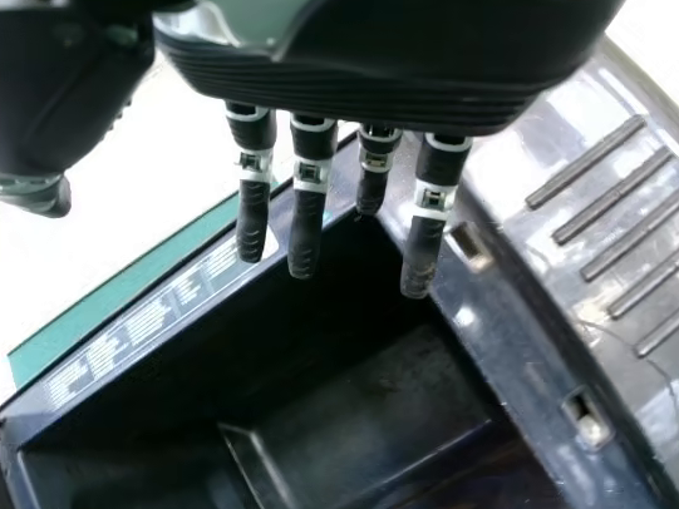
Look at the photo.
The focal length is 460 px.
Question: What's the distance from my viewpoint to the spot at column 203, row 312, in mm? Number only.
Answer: 231

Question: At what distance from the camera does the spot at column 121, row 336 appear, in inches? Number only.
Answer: 9.7

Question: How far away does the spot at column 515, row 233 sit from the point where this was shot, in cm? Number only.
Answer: 17.1

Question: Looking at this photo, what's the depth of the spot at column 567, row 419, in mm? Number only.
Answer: 174

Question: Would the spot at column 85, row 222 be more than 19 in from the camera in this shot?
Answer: yes

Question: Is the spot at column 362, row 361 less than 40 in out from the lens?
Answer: yes

